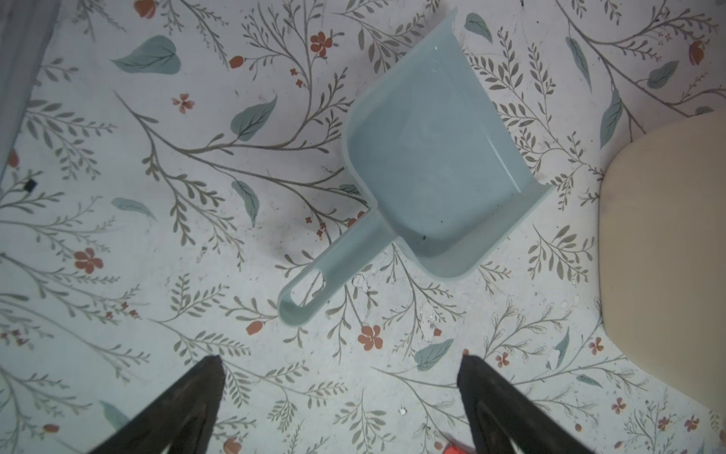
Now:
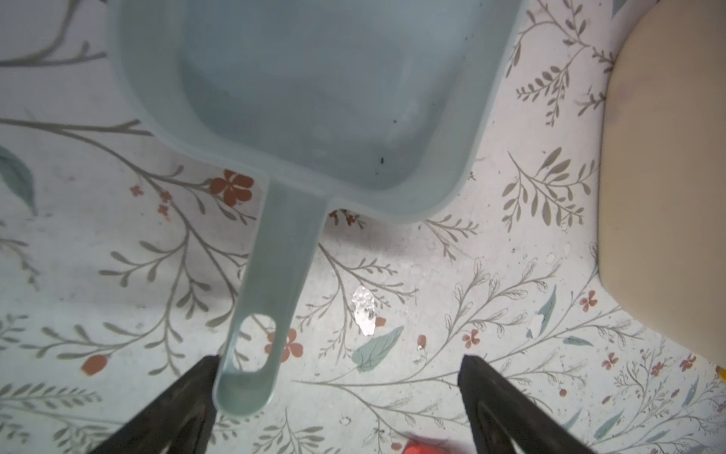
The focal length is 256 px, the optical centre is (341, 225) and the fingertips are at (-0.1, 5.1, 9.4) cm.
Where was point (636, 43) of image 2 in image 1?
[618, 166]
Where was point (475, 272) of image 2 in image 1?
[507, 306]
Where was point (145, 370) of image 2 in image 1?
[282, 338]
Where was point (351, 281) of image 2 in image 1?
[421, 297]
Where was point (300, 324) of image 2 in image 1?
[384, 323]
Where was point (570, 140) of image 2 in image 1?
[575, 221]
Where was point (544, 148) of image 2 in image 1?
[557, 224]
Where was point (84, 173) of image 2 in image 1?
[284, 206]
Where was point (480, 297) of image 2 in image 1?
[510, 327]
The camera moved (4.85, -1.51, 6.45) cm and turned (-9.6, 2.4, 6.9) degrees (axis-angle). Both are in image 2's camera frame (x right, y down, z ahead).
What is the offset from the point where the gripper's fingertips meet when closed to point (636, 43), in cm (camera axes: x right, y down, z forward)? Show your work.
Same point in image 1: (618, 166)
Lens distortion: small, but non-square pixels can throw off triangulation
Depth ≈ 11.8 cm
Right of the camera ≈ 13.7 cm
Down from the camera ≈ -7.8 cm
From the fingertips = (right, down, depth) - fingertips = (13.7, -7.8, 11.8) - (-0.1, 5.1, 9.4) = (13.8, -12.9, 2.4) cm
Between the fingers? no
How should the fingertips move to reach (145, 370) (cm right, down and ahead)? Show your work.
Same point in image 1: (282, 338)
Lens distortion: small
Without the rotation = (282, 338) rotated by (9.6, -2.4, -6.9) degrees = (285, 297)
Disparity in x = 285 - 145 = 140 px
Pixels from centre = 285 - 341 = -56 px
Depth = (focal length · move right - pixels from centre · move ahead) / disparity = (256 · 4.85 - (-56) · 6.45) / 140 = (1241.6 - (-361.2)) / 140 = 1602.8 / 140 = 11.4 cm
Right of the camera ≈ -8.7 cm
Down from the camera ≈ 6.1 cm
From the fingertips = (right, down, depth) - fingertips = (-8.7, 6.1, 11.4) - (-0.1, 5.1, 9.4) = (-8.6, 1.0, 2.0) cm
Between the fingers? no
